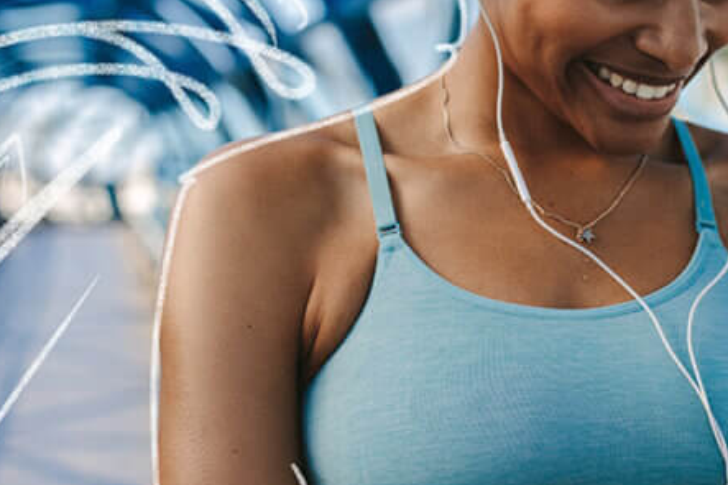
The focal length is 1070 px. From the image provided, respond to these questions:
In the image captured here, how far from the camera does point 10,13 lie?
5.99 meters

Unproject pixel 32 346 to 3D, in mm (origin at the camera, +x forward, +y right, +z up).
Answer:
(4576, -1356, -437)

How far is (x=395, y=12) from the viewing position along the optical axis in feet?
7.37

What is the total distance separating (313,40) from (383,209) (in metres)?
1.80

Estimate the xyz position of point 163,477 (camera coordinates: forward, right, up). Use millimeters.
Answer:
(637, -117, -139)

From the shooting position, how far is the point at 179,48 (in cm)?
367

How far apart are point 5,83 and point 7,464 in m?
2.29

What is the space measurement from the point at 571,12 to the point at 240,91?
2.65 meters

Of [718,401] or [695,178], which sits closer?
[718,401]

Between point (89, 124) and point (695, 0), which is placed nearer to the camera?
point (695, 0)

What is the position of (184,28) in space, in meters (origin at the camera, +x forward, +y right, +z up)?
(0.85, -0.13, 0.16)

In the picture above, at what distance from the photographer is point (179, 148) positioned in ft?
23.9

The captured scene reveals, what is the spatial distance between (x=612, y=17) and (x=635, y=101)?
0.06 m

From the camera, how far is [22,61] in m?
7.92

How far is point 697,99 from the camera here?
5.29 feet

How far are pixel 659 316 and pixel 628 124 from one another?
0.44ft

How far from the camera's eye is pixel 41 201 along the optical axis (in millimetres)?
823

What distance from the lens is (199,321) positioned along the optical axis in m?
0.67

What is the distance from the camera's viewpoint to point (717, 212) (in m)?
0.82

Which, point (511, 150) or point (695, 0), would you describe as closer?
point (695, 0)

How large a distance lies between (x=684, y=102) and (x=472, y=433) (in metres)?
1.12
